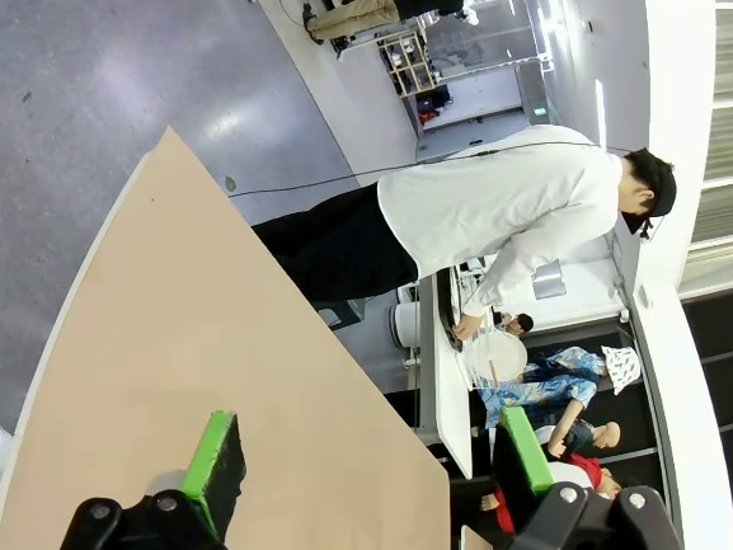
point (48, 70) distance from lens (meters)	1.05
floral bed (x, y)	Not in frame.
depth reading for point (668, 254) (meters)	4.18
